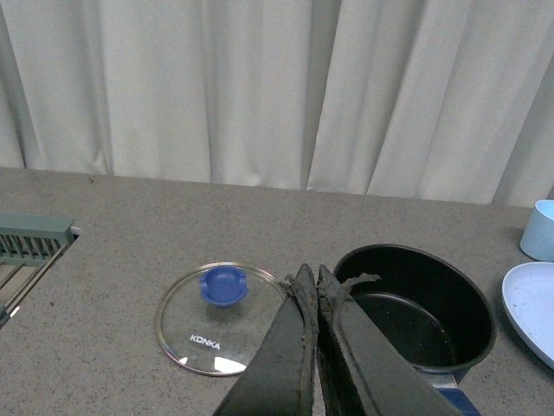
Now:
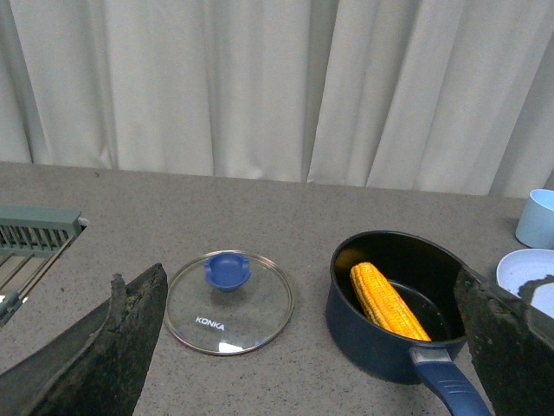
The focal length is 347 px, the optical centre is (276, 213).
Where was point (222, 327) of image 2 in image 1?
[217, 346]
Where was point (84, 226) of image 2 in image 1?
[76, 235]
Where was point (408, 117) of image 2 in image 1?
[410, 124]
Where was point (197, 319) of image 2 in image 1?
[192, 337]
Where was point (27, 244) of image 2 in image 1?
[17, 253]
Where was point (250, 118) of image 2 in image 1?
[249, 124]
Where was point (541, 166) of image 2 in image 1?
[546, 175]
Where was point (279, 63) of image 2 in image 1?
[278, 68]
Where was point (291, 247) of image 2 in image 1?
[290, 258]
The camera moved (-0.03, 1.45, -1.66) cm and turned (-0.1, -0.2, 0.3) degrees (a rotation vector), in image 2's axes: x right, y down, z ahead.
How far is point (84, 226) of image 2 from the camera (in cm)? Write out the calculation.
Match in image 1: (76, 235)
Lens distortion: small
Corrected for the turn = (76, 235) rotated by (0.1, 0.2, -0.3) degrees = (78, 235)
Disparity in y = 235 - 226 = 9 px, too small to triangulate
Depth by eye ~ 58.6 cm
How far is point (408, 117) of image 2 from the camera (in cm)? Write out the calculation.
Match in image 1: (410, 124)
Lens distortion: small
Corrected for the turn = (410, 124) rotated by (0.1, 0.2, -0.3) degrees = (411, 123)
Disparity in y = 123 - 117 = 6 px, too small to triangulate
Depth by eye ~ 62.7 cm
